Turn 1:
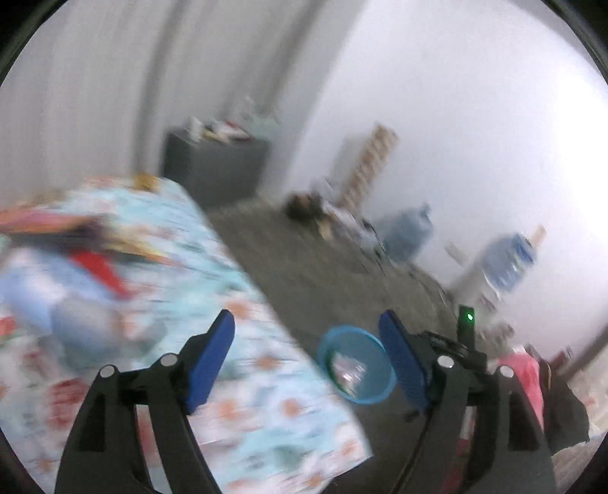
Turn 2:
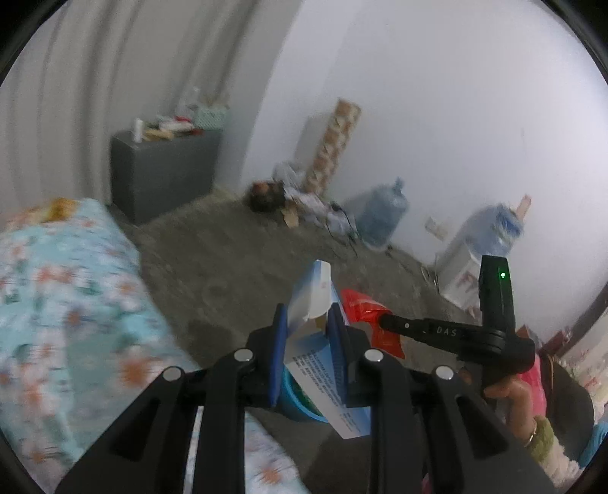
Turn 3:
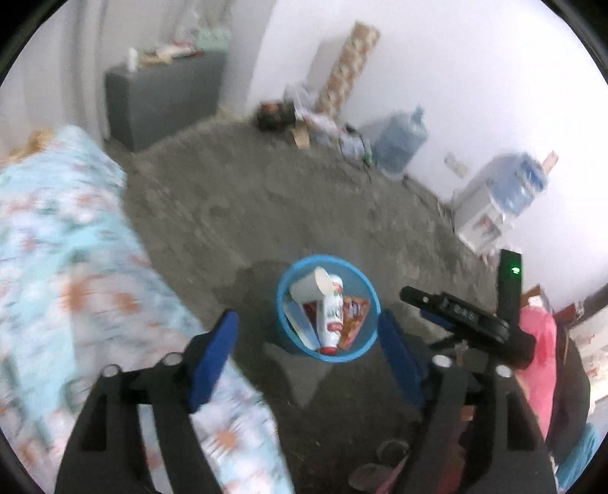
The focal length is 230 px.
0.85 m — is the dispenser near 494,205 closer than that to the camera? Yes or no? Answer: no
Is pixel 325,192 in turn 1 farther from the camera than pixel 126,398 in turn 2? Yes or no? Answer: yes
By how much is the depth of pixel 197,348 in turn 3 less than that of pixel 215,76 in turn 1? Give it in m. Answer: 0.86
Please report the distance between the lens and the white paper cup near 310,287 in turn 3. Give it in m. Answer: 0.54
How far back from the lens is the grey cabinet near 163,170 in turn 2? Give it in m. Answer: 0.93
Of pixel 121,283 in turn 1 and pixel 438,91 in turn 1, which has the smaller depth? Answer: pixel 121,283 in turn 1
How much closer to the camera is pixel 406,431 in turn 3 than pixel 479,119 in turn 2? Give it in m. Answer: 0.44
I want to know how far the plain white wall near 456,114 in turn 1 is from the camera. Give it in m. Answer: 1.23
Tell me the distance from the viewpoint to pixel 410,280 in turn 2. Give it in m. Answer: 1.50
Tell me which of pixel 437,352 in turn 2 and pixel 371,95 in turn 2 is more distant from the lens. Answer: pixel 371,95 in turn 2
